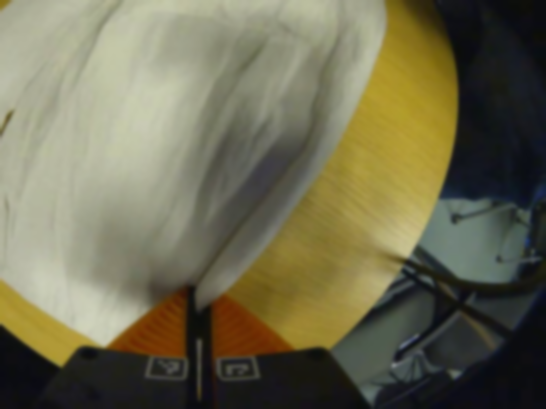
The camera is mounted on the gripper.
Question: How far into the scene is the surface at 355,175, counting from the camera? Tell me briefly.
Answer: 15 centimetres or so.

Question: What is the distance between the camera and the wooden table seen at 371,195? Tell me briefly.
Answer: Roughly 15 centimetres.

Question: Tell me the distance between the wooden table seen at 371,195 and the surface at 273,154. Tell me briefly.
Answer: It comes to 7 centimetres.

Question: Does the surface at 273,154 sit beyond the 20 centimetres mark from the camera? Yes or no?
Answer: No

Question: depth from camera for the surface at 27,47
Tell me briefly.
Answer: Maybe 7 centimetres.

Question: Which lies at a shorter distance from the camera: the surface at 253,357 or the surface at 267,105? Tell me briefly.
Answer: I'd say the surface at 253,357.

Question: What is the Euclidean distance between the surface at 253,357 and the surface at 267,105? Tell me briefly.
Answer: About 14 centimetres.

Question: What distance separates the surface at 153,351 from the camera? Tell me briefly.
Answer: 7 centimetres, roughly.

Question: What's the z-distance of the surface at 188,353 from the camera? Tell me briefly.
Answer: Around 8 centimetres.

